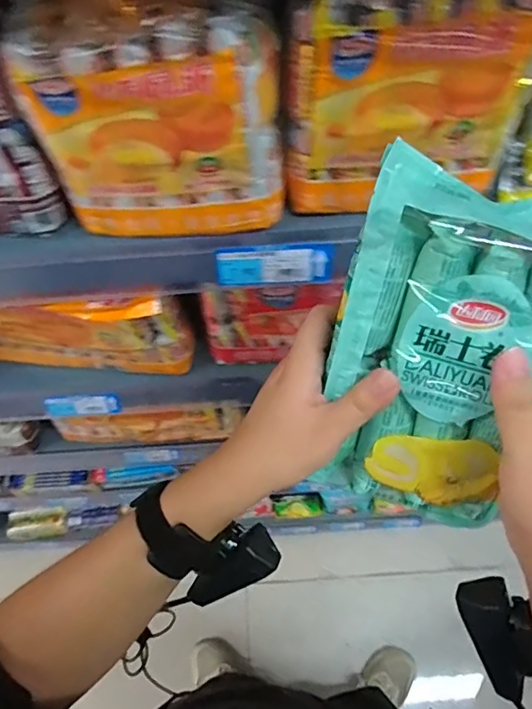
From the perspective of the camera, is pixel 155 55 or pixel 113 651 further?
pixel 113 651

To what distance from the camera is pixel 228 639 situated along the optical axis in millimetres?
1359

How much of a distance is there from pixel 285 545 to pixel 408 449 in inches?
48.19

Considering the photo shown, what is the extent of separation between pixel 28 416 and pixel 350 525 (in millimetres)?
953

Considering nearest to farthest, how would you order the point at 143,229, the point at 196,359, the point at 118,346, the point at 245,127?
1. the point at 245,127
2. the point at 143,229
3. the point at 118,346
4. the point at 196,359

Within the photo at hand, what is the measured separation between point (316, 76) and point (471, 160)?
0.15 metres

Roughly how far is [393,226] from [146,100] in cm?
18.0

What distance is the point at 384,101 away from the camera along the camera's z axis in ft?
1.17

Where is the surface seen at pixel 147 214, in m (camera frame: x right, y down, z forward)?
(-0.097, -0.115, 0.424)

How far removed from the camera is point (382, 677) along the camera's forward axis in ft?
4.00

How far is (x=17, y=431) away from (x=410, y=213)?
0.80 m

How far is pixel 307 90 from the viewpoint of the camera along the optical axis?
0.35 meters

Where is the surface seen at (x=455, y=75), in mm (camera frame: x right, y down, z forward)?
(126, -185, 343)

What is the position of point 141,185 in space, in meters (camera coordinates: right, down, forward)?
(-0.094, -0.128, 0.391)

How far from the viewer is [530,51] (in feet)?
1.10

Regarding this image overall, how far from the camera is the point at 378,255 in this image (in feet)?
0.93

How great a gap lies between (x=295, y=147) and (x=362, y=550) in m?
1.29

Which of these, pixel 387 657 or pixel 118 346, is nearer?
pixel 118 346

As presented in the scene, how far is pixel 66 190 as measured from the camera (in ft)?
1.38

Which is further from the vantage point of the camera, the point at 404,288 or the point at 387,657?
the point at 387,657

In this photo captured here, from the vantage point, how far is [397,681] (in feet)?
3.99

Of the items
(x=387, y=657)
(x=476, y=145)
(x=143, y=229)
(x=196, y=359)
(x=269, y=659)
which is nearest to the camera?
(x=476, y=145)

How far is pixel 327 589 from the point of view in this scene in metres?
1.45
